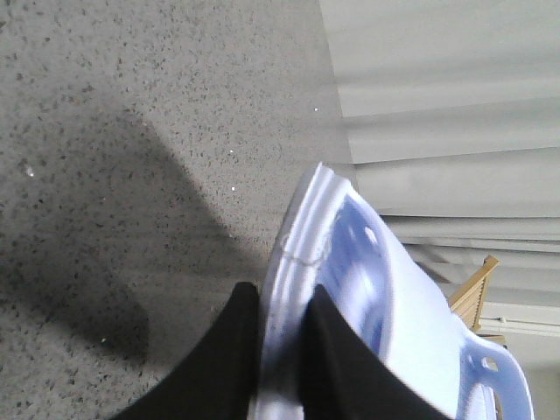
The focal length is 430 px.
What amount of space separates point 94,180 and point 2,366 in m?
0.08

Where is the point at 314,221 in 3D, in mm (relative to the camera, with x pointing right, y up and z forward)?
(8, -7, 105)

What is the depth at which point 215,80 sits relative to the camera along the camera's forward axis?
28.9cm

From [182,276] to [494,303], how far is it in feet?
4.06

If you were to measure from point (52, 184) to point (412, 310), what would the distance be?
0.14 m

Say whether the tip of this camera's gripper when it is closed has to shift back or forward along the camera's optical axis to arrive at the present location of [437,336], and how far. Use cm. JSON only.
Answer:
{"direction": "forward", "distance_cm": 4.0}

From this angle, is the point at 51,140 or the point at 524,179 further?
the point at 524,179

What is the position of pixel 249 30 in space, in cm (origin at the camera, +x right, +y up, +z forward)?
(-2.4, 12.8, 34.2)

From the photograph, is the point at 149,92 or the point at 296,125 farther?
the point at 296,125

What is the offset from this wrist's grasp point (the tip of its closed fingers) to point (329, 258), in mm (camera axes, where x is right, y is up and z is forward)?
(17, 10, 33)

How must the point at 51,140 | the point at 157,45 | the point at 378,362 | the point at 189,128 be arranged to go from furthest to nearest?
1. the point at 189,128
2. the point at 157,45
3. the point at 51,140
4. the point at 378,362

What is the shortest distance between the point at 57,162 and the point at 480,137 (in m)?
0.68

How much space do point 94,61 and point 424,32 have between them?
520mm

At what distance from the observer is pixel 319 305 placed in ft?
0.33

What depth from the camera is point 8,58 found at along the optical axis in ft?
0.49

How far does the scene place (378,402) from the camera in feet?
0.22

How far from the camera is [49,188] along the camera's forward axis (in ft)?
0.54

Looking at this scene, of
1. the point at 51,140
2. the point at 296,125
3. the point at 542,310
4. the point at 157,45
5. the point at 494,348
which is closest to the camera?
the point at 51,140

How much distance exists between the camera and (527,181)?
0.80m

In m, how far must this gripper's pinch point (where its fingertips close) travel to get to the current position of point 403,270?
0.06

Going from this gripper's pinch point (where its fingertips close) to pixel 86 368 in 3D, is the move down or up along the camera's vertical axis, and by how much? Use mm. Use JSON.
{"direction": "down", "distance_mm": 41}

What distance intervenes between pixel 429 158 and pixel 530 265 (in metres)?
0.47

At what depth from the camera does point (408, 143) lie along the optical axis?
748mm

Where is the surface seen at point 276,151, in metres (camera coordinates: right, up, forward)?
(-0.003, 0.039, 0.407)

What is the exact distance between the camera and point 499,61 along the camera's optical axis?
23.72 inches

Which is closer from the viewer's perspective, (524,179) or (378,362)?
(378,362)

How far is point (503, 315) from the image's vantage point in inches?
51.58
